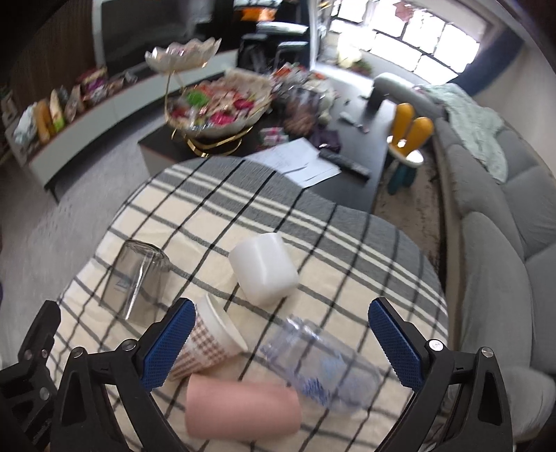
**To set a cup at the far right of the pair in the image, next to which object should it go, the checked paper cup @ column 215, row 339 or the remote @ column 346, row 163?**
the remote

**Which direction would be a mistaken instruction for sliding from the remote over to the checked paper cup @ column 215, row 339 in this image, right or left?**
right

